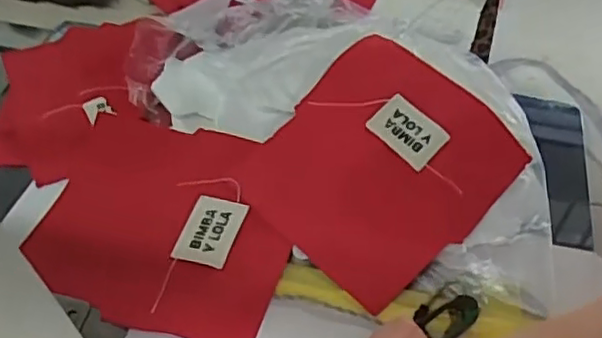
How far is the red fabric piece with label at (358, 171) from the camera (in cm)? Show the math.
Opposite edges: (457, 84), (307, 255)
Actual size ~ 15.3 cm
Size in pixels = sqrt((457 - 307)**2 + (255 - 84)**2) = 227 px
Focal length ~ 640 px
Distance = focal length * actual size / size in pixels = 640 * 15.3 / 227 = 43.1 cm
